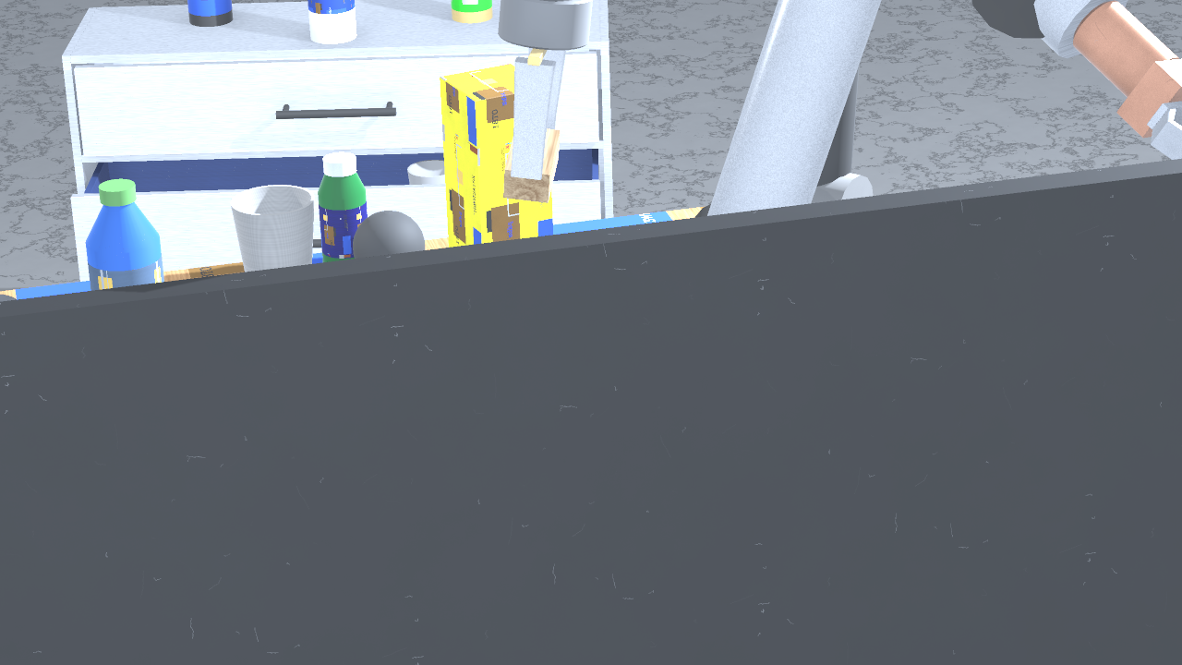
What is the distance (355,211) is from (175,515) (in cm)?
104.4

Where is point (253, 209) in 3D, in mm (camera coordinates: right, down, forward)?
(-300, -109, 2353)

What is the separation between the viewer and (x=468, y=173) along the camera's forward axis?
2282 millimetres

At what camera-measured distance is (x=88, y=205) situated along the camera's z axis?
3.362 meters

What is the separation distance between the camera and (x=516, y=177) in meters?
1.852

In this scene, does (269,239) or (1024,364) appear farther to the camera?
(269,239)

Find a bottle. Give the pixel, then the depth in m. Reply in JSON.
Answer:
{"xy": [340, 206], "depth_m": 2.403}

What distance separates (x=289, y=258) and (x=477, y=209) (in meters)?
0.175

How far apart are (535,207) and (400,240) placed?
5.64 inches

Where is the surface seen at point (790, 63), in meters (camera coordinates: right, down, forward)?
(0.136, -0.184, 1.810)

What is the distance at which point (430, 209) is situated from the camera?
3366 mm

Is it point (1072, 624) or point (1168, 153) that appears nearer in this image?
point (1072, 624)

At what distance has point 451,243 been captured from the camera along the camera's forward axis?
92.70 inches

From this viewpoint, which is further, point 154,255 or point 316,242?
point 316,242

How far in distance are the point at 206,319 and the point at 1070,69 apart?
421.7 centimetres

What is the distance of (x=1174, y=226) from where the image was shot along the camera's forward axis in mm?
1469

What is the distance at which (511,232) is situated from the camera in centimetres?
229.8

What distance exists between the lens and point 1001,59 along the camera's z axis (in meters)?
5.436
